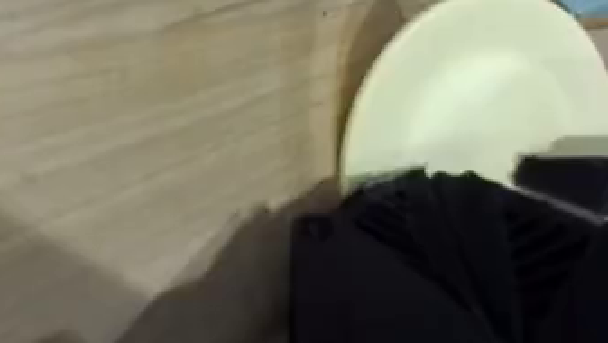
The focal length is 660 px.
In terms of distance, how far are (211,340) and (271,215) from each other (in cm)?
3.5

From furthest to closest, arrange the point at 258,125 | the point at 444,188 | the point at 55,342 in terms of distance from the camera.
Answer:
the point at 444,188
the point at 258,125
the point at 55,342

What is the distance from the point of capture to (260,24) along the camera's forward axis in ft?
0.528

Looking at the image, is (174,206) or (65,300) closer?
(65,300)

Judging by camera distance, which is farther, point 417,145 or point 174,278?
point 417,145

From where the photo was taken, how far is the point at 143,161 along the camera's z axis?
0.428 ft

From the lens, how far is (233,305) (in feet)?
0.514

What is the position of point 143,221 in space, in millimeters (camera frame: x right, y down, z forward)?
(-32, 10, 131)

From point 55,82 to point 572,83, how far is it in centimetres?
16.6

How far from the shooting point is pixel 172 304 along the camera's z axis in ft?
0.457

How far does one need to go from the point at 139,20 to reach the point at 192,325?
6.6cm

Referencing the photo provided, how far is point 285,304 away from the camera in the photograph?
0.178m

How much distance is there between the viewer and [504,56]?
0.205 m

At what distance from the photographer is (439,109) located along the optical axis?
20.0cm

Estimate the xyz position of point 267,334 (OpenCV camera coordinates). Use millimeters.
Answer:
(-9, 41, 168)

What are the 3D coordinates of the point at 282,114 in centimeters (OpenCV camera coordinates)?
(-0.6, -1.5, 17.0)

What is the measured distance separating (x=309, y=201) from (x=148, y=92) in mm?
63

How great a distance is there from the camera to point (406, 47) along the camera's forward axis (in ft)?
0.627

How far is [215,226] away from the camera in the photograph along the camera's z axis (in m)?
0.150

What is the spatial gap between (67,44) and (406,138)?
0.109 m

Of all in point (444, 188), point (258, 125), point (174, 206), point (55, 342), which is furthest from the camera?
point (444, 188)

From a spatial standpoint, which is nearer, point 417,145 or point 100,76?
point 100,76

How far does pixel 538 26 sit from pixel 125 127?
0.456ft
